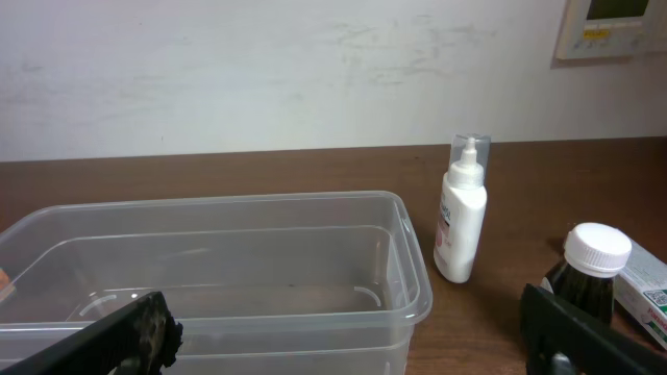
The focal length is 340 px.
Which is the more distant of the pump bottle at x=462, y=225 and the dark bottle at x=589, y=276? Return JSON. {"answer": "pump bottle"}
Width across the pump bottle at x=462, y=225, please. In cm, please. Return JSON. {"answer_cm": 3.7}
